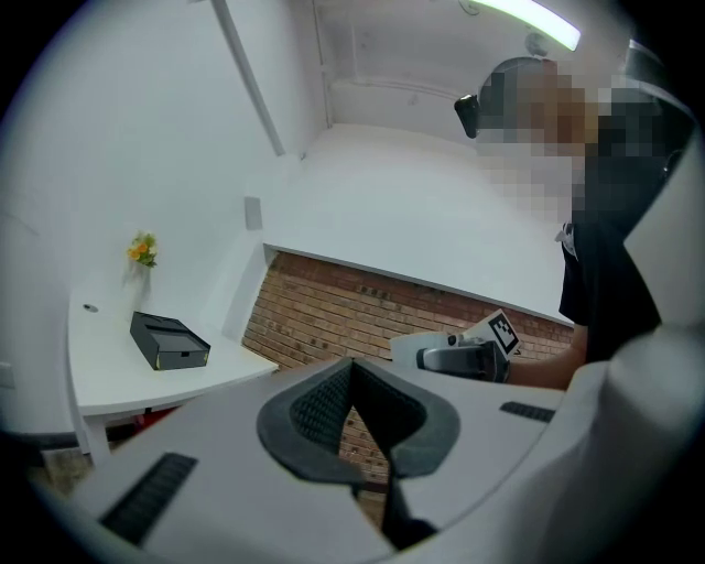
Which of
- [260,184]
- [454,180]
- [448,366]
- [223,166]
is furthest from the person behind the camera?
[454,180]

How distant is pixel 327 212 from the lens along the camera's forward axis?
41.84 inches

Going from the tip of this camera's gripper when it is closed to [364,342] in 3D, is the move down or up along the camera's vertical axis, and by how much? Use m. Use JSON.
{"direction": "down", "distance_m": 0.307}

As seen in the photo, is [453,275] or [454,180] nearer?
[453,275]

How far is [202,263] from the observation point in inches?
29.79

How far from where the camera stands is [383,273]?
0.962 meters

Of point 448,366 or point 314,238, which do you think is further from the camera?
point 314,238

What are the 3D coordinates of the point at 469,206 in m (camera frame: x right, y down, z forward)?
(0.868, -0.552, 1.017)

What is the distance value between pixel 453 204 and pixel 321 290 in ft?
3.647

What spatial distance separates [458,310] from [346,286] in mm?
743

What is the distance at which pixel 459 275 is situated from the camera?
2.873 ft

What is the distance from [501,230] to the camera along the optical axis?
0.947 m

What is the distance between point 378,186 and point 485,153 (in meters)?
1.433

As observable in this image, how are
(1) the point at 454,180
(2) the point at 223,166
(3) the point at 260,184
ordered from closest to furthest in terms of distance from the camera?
1. (2) the point at 223,166
2. (3) the point at 260,184
3. (1) the point at 454,180

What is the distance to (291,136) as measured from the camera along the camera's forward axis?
1033 millimetres

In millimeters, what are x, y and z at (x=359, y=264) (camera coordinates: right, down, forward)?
(44, -95, 950)

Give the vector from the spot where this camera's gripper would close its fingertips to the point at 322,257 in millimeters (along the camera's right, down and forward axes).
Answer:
(-189, -200, 886)

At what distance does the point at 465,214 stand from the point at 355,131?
1.369 m

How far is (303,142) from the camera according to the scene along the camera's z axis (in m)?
1.197

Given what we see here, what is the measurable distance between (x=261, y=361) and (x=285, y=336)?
0.272m

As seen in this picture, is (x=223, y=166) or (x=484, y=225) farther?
(x=484, y=225)

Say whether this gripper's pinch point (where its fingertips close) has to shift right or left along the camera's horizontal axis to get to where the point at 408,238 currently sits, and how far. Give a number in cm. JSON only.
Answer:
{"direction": "right", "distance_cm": 33.3}

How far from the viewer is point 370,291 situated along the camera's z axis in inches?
40.82

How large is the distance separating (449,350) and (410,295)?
90.0 cm

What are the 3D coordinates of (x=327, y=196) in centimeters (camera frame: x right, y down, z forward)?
(-17.2, -60.4, 110.3)

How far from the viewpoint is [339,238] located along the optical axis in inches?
39.20

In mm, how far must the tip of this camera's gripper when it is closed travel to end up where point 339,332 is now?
908
